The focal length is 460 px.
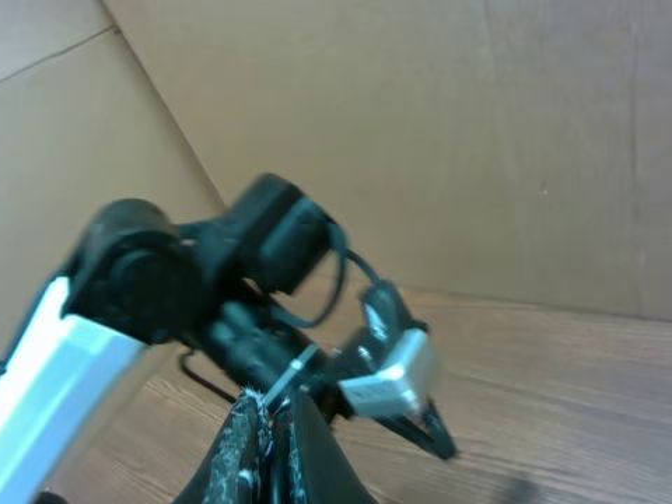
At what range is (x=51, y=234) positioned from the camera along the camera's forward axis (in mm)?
860

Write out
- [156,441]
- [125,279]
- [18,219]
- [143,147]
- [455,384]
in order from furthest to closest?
[143,147] > [156,441] > [18,219] > [455,384] > [125,279]

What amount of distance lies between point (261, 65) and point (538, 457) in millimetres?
699

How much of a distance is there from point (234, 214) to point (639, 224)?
21.47 inches

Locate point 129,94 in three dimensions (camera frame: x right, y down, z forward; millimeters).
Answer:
(-461, -352, 967)

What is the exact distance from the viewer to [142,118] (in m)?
0.995

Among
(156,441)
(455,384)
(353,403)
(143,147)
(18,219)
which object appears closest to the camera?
(353,403)

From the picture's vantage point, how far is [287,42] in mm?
686

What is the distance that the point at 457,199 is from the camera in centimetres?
72.5

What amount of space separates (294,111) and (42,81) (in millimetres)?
515

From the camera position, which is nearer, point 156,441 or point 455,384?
point 455,384

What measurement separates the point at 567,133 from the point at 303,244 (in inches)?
17.19

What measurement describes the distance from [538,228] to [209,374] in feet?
2.294

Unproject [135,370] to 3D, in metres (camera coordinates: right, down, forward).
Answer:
(-0.476, 0.281, 1.032)

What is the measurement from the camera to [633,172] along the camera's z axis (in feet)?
1.861

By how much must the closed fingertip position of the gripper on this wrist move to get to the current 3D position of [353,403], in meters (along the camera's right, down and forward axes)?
(0.019, 0.047, 0.151)

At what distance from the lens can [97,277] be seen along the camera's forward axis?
224 mm

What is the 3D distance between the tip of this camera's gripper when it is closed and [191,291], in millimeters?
167

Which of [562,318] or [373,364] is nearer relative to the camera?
[373,364]

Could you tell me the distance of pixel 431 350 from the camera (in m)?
0.241

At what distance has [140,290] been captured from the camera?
0.759ft

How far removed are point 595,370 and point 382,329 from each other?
1.803 feet

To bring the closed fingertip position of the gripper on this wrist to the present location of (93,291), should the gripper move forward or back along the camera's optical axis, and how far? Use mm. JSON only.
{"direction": "forward", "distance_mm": 130}

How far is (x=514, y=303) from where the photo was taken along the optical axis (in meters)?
0.806

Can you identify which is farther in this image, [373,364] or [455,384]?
[455,384]

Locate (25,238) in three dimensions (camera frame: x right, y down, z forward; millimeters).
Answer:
(-605, -26, 824)

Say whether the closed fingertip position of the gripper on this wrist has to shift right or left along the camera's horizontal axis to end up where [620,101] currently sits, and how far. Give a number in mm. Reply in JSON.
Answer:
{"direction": "right", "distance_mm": 316}
